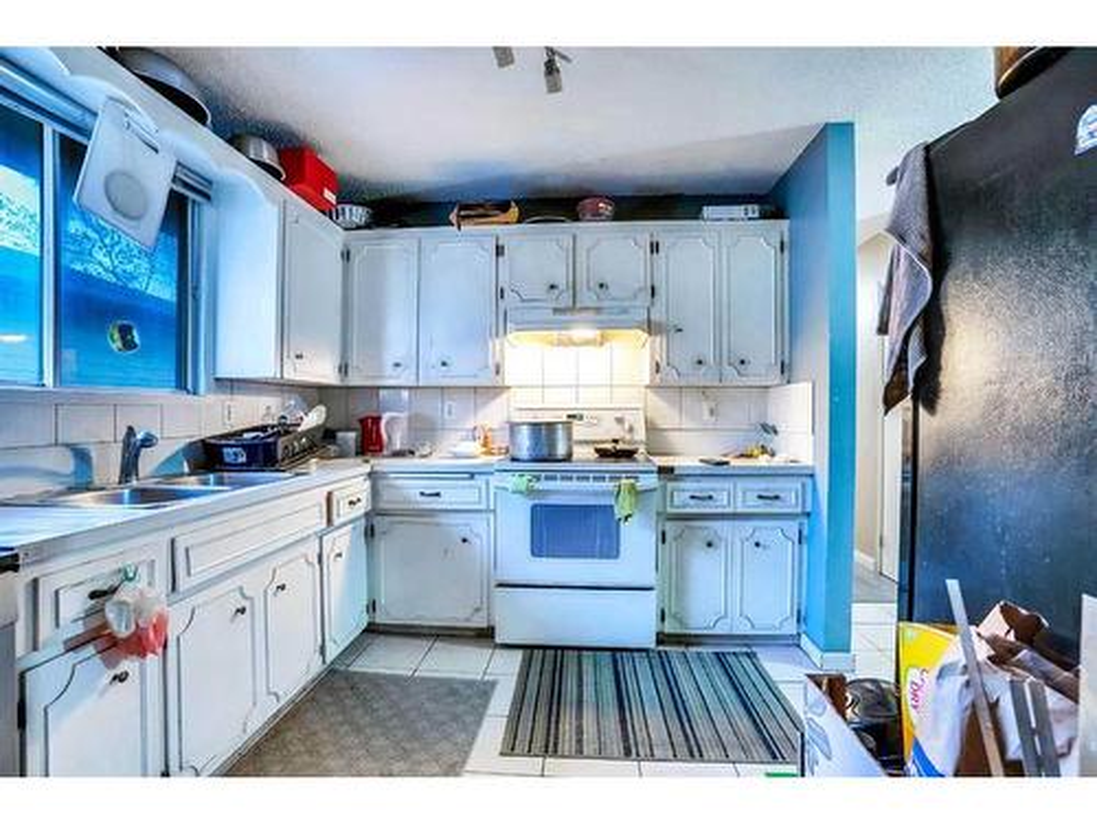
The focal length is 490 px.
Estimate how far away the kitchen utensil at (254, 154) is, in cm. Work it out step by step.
Edge pixels: (229, 139), (285, 178)
Real span ≈ 28.1 cm
Span in the image = √((285 − 229)² + (178 − 139)²) = 68 px
Distance = focal length × real span / span in the image = 490 × 28.1 / 68 = 202.5 cm
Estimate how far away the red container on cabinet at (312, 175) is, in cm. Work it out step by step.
Edge pixels: (279, 150), (338, 202)
Real span ≈ 37.6 cm
Span in the image = √((338 − 279)² + (202 − 150)²) = 79 px
Distance = focal length × real span / span in the image = 490 × 37.6 / 79 = 233.2 cm
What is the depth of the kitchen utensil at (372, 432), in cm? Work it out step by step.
Edge pixels: (369, 413), (372, 455)
Real span ≈ 24.4 cm
Span in the image = √((372 − 369)² + (455 − 413)²) = 42 px
Distance = focal length × real span / span in the image = 490 × 24.4 / 42 = 284.7 cm
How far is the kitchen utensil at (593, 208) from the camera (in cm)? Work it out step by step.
Edge pixels: (576, 208), (615, 208)
Real span ≈ 21.6 cm
Span in the image = 615 − 576 = 39 px
Distance = focal length × real span / span in the image = 490 × 21.6 / 39 = 271.4 cm
